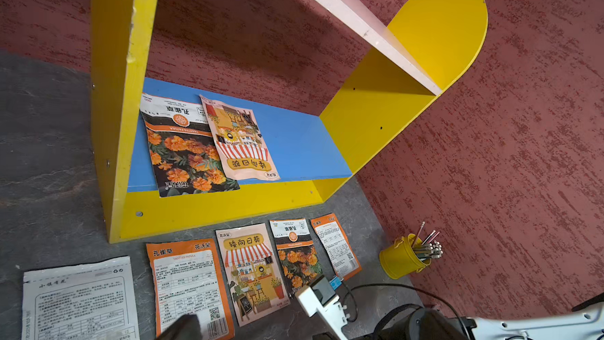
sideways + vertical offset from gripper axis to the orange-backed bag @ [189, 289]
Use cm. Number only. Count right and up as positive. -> -19.6, -21.5
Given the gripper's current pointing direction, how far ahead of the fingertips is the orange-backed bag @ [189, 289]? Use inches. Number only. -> 8.2
